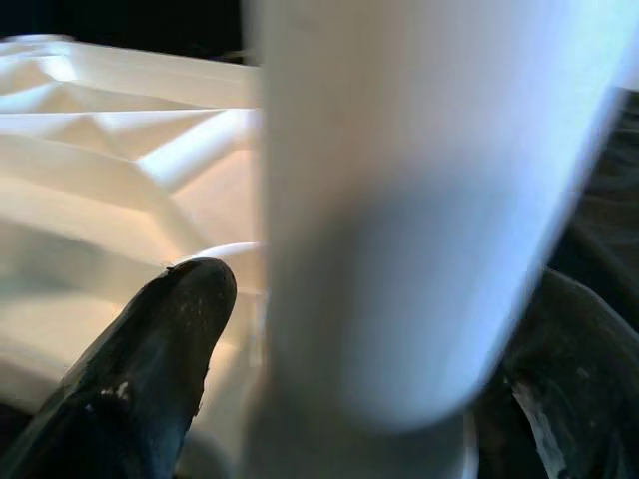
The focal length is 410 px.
(1) Depth reading at the spot at pixel [599, 386]?
(A) 61 millimetres
(B) 31 millimetres
Solution: A
(2) What is the true 3D distance from the spot at pixel [611, 390] to the spot at pixel [599, 386]?
Solution: 2 millimetres
(3) What's the depth to the spot at pixel [611, 390]?
(A) 59 millimetres
(B) 120 millimetres
Solution: A
(4) How far is it from the spot at pixel [449, 397] over to the spot at pixel [424, 409]?
Solution: 5 millimetres
